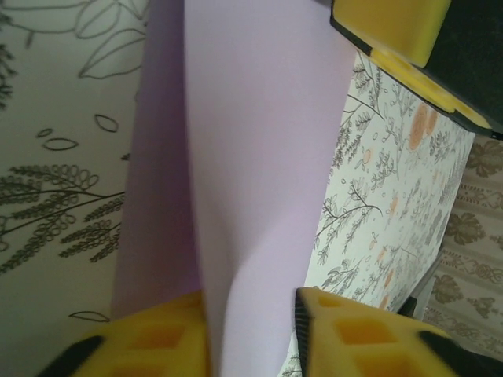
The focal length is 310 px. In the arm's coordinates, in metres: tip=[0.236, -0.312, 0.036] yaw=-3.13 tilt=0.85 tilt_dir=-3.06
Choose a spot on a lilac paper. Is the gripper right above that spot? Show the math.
Lilac paper: pixel (269, 64)
Where the gripper would land: (215, 273)
Error right in the image: about 0.025 m
Error up in the image: about 0.067 m
Image right, in the arm's axes = (cos(yaw), sin(yaw)) = (cos(-3.13), sin(-3.13)) = (-1.000, -0.012)
Image up, in the arm's axes = (-sin(yaw), cos(yaw)) = (0.012, -1.000)
Move = error right * image right + error up * image up = 0.025 * (-1.000, -0.012) + 0.067 * (0.012, -1.000) = (-0.024, -0.067) m
New position = tip + move = (0.236, -0.312) + (-0.024, -0.067) = (0.212, -0.379) m
Length of the move = sqrt((-0.024)^2 + (-0.067)^2) = 0.071 m
Lined up (within 0.02 m)? 0.071 >= 0.02, so no
